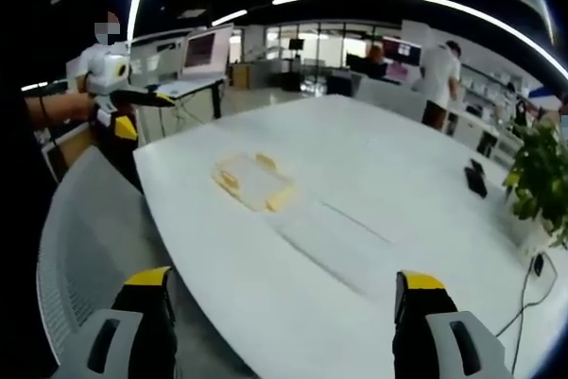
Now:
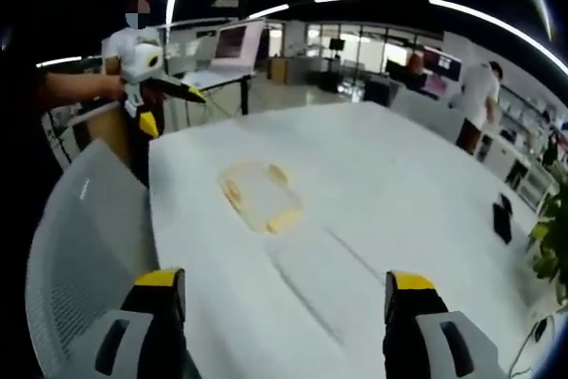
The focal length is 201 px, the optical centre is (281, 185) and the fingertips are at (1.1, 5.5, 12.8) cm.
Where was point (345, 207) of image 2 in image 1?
[333, 182]
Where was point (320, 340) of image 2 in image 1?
[341, 295]
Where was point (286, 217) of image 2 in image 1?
[282, 196]
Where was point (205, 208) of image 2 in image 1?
[204, 198]
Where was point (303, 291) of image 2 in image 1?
[316, 256]
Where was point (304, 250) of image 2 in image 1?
[306, 221]
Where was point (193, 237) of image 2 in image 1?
[197, 224]
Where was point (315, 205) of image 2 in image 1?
[306, 183]
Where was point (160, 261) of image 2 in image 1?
[168, 251]
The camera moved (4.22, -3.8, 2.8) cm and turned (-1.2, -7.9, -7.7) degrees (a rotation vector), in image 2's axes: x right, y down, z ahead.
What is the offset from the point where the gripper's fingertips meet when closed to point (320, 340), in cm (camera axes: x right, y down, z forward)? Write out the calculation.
Match in image 1: (341, 295)
Lens distortion: noticeable, but triangulation still works here
Corrected for the turn = (341, 295) rotated by (1.2, 7.9, 7.7) degrees = (356, 304)
Parallax in x = 356 - 320 = 36 px
Pixels from centre = 356 - 281 = 75 px
Depth = (focal length * move right - pixels from centre * move ahead) / parallax = (201 * 4.22 - 75 * 2.8) / 36 = (848.22 - 210) / 36 = 638.22 / 36 = 17.7 cm
Right of the camera ≈ 4.5 cm
Down from the camera ≈ 18.0 cm
Offset = (right, down, depth) - fingertips = (4.5, 18.0, 17.7) - (1.1, 5.5, 12.8) = (3.4, 12.5, 4.9) cm
Is that point where the fingertips would close? no
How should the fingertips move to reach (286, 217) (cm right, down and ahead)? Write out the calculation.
Match in image 1: (282, 196)
Lens distortion: small
Corrected for the turn = (282, 196) rotated by (1.2, 7.9, 7.7) degrees = (309, 194)
Parallax in x = 309 - 286 = 23 px
Pixels from centre = 309 - 281 = 28 px
Depth = (focal length * move right - pixels from centre * move ahead) / parallax = (201 * 4.22 - 28 * 2.8) / 23 = (848.22 - 78.4) / 23 = 769.82 / 23 = 33.5 cm
Right of the camera = (x - centre x) * depth / focal length = (286 - 281) * 33.5 / 201 = 0.8 cm
Down from the camera = (y - centre y) * depth / focal length = (217 - 185) * 33.5 / 201 = 5.3 cm
Offset = (right, down, depth) - fingertips = (0.8, 5.3, 33.5) - (1.1, 5.5, 12.8) = (-0.3, -0.2, 20.7) cm
Is that point where the fingertips would close? no
